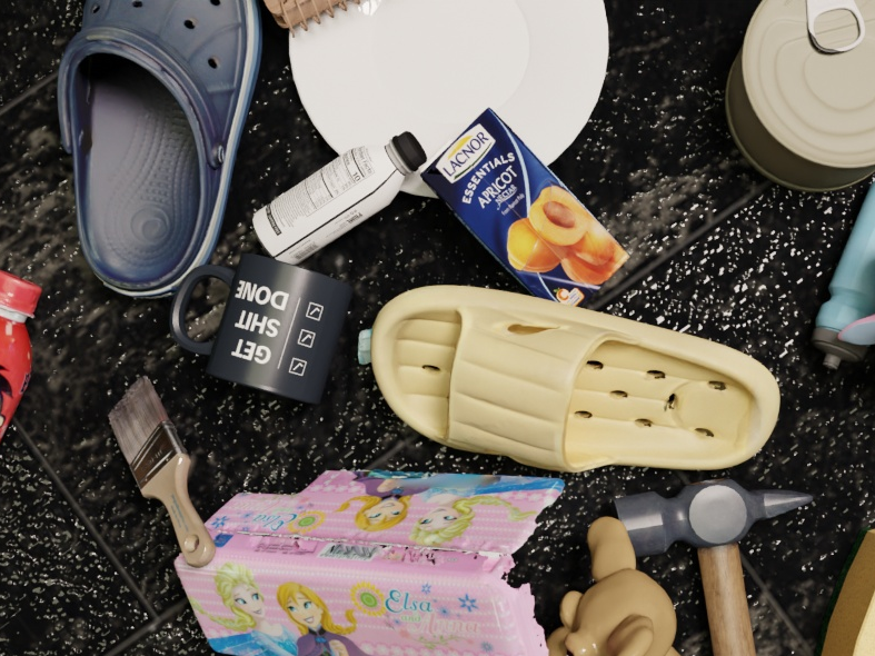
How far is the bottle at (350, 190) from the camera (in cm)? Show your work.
Edge pixels: (263, 247), (420, 144)
Physical size ≈ 11.9 cm
Size in pixels = √((420 - 263)² + (247 - 144)²) = 188 px
Focal length ≈ 1020 px
Depth = focal length · physical size / size in pixels = 1020 · 11.9 / 188 = 64.6 cm
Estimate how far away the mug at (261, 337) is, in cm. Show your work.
Edge pixels: (174, 298), (336, 344)
Physical size ≈ 10.5 cm
Size in pixels = √((336 - 174)² + (344 - 298)²) = 168 px
Depth = focal length · physical size / size in pixels = 1020 · 10.5 / 168 = 63.8 cm
